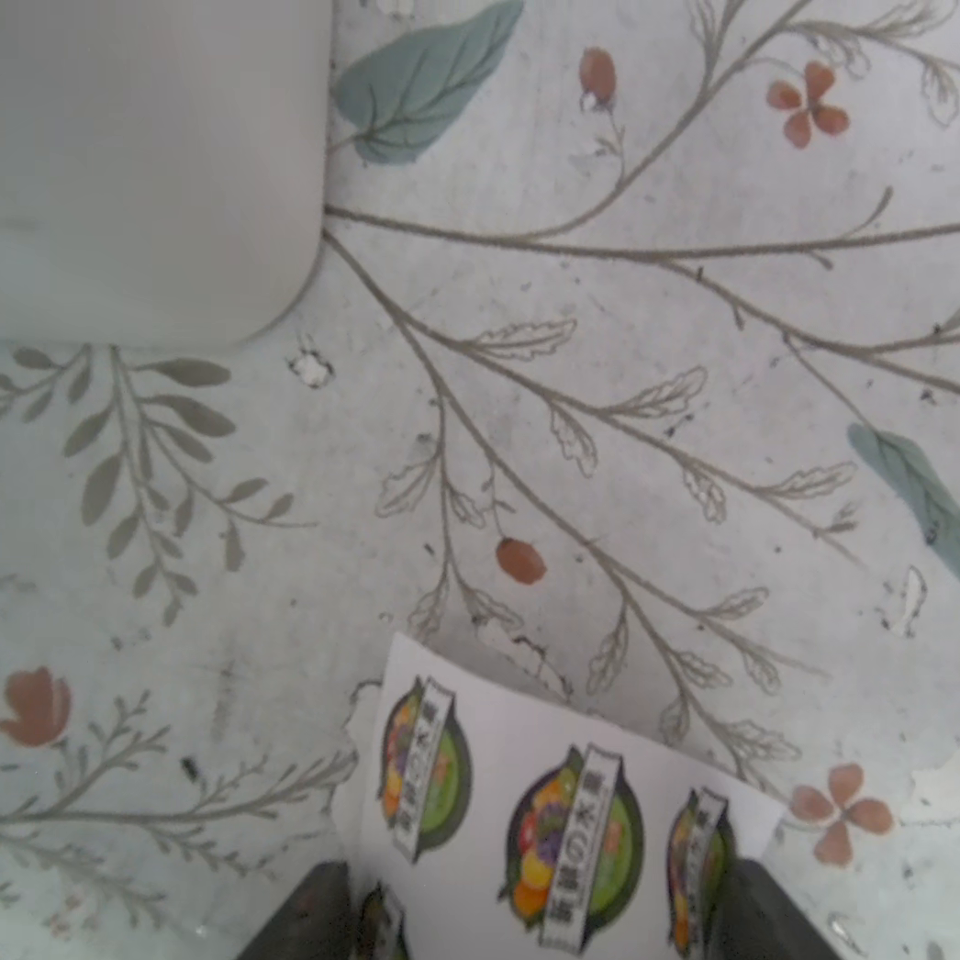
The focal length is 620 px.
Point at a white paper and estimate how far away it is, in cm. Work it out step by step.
Position in the image: (541, 828)
Opposite edges: (351, 862), (711, 943)
Span in pixels = √((711 - 351)² + (943 - 862)²) = 369 px
Real span ≈ 5.2 cm
Depth = focal length × real span / span in pixels = 620 × 5.2 / 369 = 8.7 cm
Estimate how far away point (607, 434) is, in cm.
9.5
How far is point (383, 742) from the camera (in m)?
0.093
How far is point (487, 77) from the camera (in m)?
0.095
